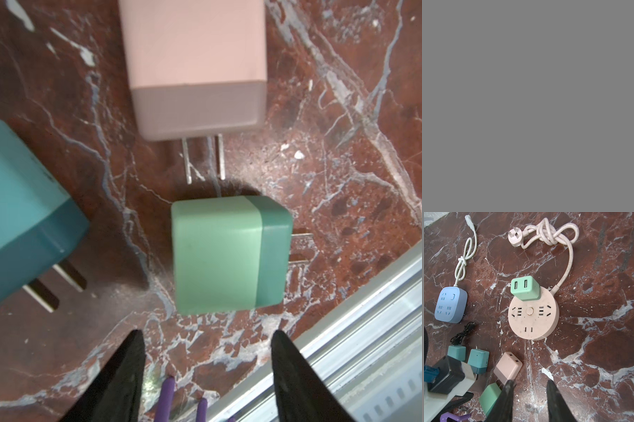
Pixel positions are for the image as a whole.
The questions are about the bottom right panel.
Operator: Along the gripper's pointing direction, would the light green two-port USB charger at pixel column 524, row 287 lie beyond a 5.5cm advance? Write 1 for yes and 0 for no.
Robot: 1
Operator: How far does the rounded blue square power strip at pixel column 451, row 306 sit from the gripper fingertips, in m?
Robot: 0.329m
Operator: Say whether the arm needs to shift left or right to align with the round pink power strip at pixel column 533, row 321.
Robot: right
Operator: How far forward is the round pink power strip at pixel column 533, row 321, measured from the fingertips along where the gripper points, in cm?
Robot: 13.3cm
